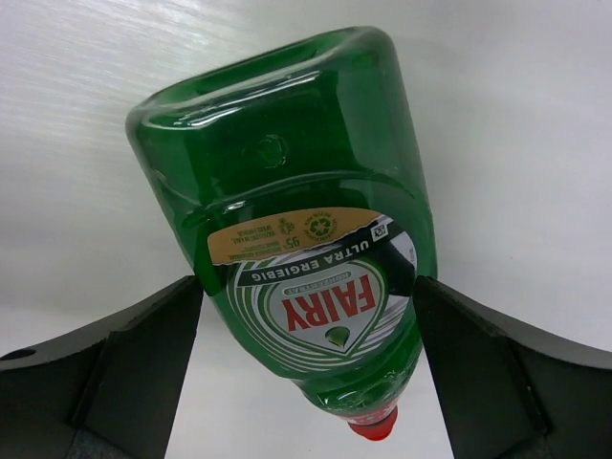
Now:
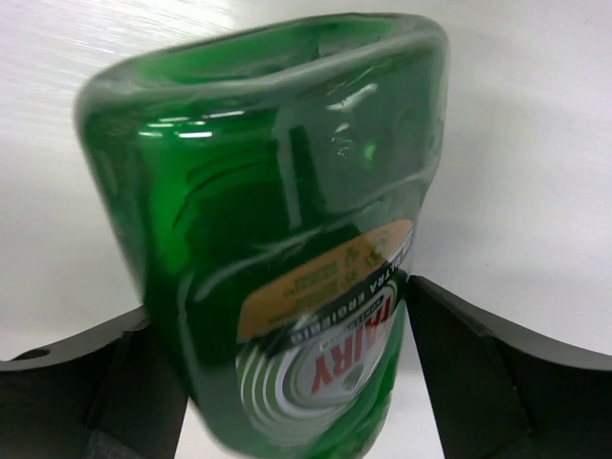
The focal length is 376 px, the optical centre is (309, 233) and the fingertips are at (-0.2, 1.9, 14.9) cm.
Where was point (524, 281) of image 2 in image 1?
[548, 274]
